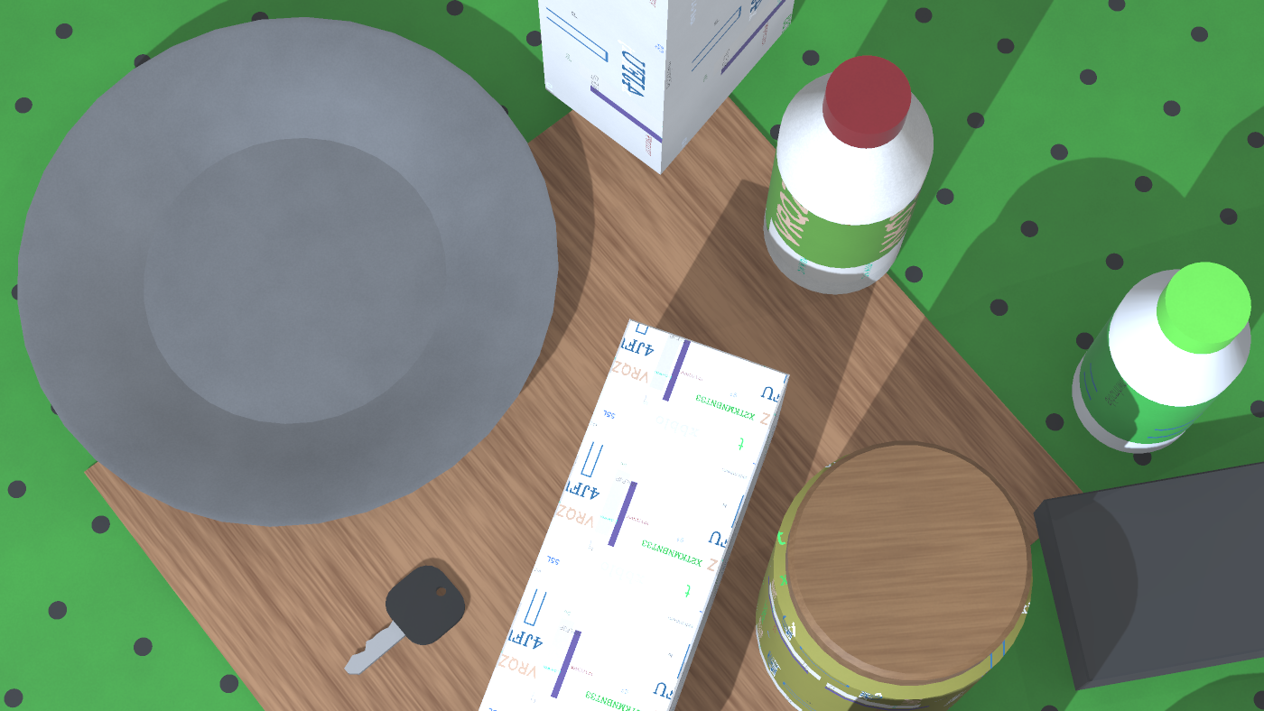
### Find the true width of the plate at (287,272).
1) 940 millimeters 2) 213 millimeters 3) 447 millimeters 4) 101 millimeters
2) 213 millimeters

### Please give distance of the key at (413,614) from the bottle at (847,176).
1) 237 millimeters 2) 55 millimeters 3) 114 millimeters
1) 237 millimeters

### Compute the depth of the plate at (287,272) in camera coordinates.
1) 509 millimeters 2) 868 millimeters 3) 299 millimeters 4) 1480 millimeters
2) 868 millimeters

